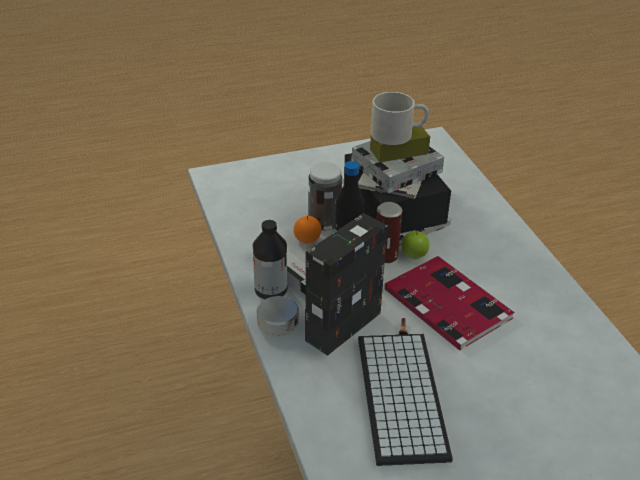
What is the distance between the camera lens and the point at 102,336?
2.675 meters

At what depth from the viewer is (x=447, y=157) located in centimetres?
220.6

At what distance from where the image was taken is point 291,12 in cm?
465.0

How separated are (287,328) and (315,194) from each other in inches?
14.02

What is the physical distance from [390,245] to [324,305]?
1.033 feet

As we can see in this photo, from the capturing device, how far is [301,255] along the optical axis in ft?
6.173

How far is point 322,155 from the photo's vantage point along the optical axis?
2.204 m

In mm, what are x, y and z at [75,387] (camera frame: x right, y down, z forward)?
(-722, 435, 2507)

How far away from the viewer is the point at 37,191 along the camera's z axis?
3.287 meters

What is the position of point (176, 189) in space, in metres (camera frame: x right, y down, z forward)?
(-0.559, -0.197, 3.312)

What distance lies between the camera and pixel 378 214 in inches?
70.69

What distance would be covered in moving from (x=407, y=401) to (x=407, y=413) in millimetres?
28

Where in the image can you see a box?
(403, 149)

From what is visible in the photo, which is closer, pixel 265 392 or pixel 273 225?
pixel 273 225

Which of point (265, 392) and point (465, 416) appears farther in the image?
point (265, 392)

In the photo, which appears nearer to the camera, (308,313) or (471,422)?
(471,422)

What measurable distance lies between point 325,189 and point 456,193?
38.0 cm

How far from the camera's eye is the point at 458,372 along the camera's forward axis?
5.295ft
